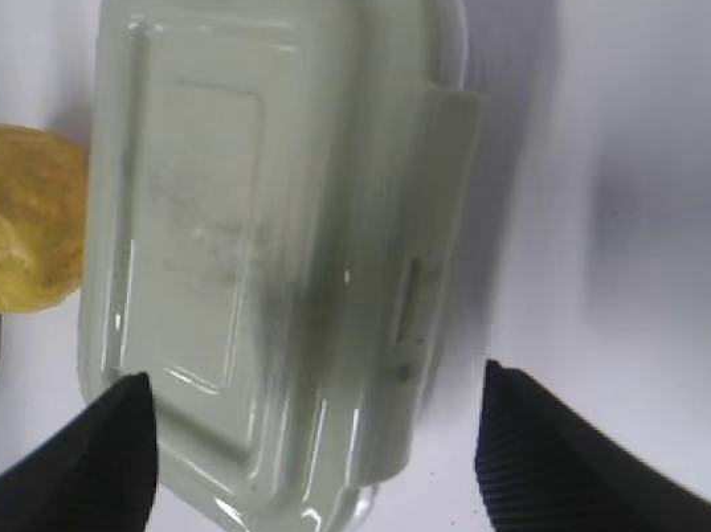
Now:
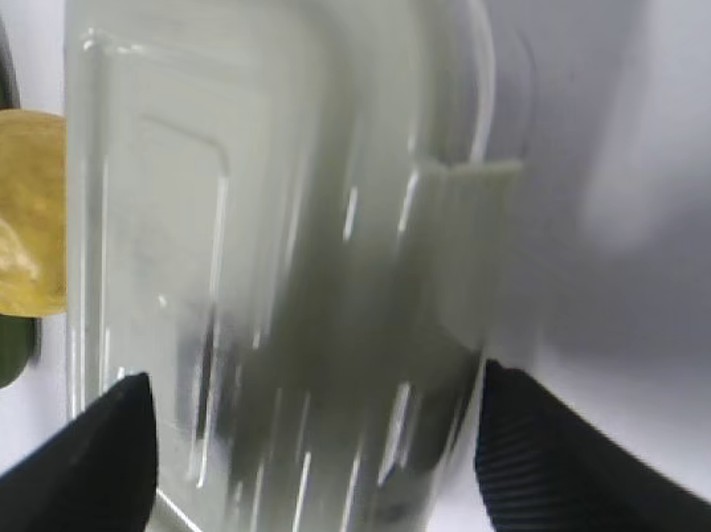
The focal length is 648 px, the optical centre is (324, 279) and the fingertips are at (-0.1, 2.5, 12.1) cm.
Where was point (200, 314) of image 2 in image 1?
[237, 235]
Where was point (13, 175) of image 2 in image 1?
[9, 174]
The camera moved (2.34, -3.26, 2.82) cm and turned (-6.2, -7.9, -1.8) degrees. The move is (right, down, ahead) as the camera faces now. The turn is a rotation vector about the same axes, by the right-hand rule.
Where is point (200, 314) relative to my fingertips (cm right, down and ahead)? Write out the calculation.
Match in image 1: (237, 235)
Lens distortion: small
Corrected for the turn = (237, 235) rotated by (6.2, 7.9, 1.8) degrees = (329, 163)
Disparity in y = 163 − 314 = -151 px
Pixels from centre = 163 − 279 = -116 px
Depth = (focal length × move down − pixels from centre × move ahead) ÷ disparity = (648 × (-3.26) − (-116) × 2.82) ÷ (-151) = (-2112.48 − (-327.12)) ÷ (-151) = -1785.36 ÷ (-151) = 11.8 cm
Right of the camera = (x − centre x) × depth ÷ focal length = (200 − 324) × 11.8 ÷ 648 = -2.3 cm
Down from the camera = (y − centre y) × depth ÷ focal length = (314 − 279) × 11.8 ÷ 648 = 0.6 cm
From the fingertips = (right, down, depth) − fingertips = (-2.3, 0.6, 11.8) − (-0.1, 2.5, 12.1) = (-2.2, -1.9, -0.3) cm
Between the fingers? no
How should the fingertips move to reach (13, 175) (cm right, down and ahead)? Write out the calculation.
Match in image 1: (9, 174)
Lens distortion: small
Corrected for the turn = (9, 174) rotated by (6.2, 7.9, 1.8) degrees = (112, 100)
Disparity in x = 112 − 13 = 99 px
Pixels from centre = 112 − 324 = -212 px
Depth = (focal length × move right − pixels from centre × move ahead) ÷ disparity = (648 × 2.34 − (-212) × 2.82) ÷ 99 = (1516.32 − (-597.84)) ÷ 99 = 2114.16 ÷ 99 = 21.4 cm
Right of the camera = (x − centre x) × depth ÷ focal length = (13 − 324) × 21.4 ÷ 648 = -10.3 cm
Down from the camera = (y − centre y) × depth ÷ focal length = (175 − 279) × 21.4 ÷ 648 = -3.4 cm
From the fingertips = (right, down, depth) − fingertips = (-10.3, -3.4, 21.4) − (-0.1, 2.5, 12.1) = (-10.2, -5.9, 9.3) cm
Between the fingers? no
